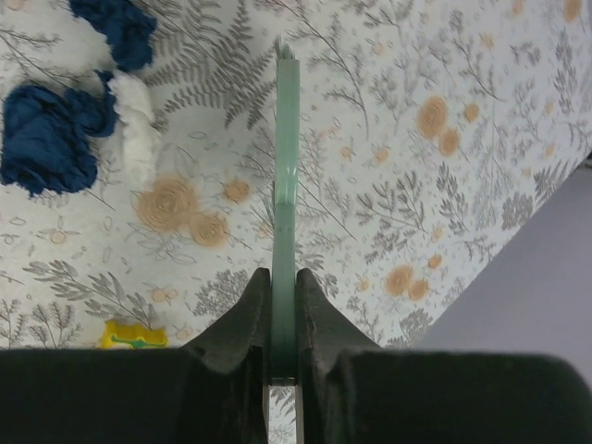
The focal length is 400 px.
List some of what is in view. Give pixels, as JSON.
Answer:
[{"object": "brush", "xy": [288, 167]}]

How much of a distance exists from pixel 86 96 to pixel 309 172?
18.2cm

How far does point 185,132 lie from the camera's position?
0.288 m

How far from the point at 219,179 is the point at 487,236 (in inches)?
14.40

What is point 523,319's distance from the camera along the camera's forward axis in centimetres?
53.1

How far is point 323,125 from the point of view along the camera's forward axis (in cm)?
34.1

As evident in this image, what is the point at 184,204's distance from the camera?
12.08 inches

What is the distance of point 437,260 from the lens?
1.581ft

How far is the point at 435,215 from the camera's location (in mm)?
450

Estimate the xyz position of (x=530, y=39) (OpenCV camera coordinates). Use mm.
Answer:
(246, -192, 424)

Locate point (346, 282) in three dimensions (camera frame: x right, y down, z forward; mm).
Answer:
(53, 64, 422)

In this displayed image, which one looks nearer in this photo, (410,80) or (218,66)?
(218,66)

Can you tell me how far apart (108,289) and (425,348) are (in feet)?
1.494

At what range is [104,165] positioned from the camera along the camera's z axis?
0.269 m

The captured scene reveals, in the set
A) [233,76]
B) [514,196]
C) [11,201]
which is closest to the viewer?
[11,201]

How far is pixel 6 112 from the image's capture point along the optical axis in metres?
0.224

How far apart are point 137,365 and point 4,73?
267 mm

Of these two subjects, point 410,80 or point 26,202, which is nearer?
point 26,202
